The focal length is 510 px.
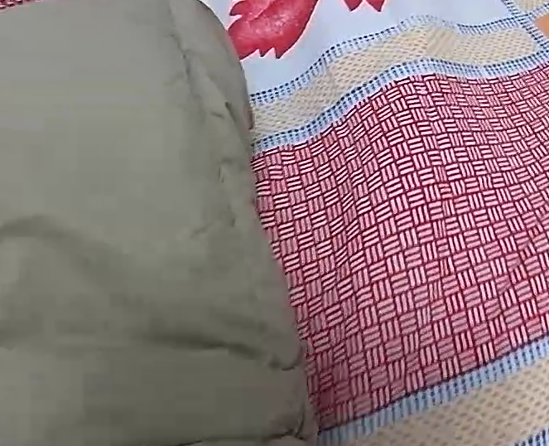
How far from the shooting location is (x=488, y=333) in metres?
0.13

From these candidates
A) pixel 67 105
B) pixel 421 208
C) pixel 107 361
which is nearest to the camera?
pixel 107 361

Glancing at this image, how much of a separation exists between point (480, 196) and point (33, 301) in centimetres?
12.7

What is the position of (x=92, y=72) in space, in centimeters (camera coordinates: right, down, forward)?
(-4.7, -4.3, 12.8)

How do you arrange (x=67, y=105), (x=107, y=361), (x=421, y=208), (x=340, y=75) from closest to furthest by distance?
1. (x=107, y=361)
2. (x=67, y=105)
3. (x=421, y=208)
4. (x=340, y=75)

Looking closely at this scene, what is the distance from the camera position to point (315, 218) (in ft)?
0.51

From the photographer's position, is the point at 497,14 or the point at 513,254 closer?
the point at 513,254

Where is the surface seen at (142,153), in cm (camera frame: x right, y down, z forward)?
(-3.1, -1.7, 11.8)

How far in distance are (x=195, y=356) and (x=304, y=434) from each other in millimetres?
28

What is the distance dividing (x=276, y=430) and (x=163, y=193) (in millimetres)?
58

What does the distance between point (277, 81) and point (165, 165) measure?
86mm

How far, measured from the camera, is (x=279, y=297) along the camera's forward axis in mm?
109

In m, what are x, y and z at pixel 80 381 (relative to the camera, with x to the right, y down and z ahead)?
(-0.038, 0.031, 0.092)

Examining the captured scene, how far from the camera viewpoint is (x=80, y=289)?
101 mm

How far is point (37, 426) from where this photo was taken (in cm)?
8.5

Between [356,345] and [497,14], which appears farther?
[497,14]

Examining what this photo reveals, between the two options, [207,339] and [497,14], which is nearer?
[207,339]

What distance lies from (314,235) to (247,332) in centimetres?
5.6

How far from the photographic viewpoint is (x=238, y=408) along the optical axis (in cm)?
9.6

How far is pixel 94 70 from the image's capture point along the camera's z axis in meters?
0.13

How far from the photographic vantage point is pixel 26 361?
0.09 metres

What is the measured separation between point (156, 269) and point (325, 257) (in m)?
0.06

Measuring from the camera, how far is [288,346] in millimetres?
104
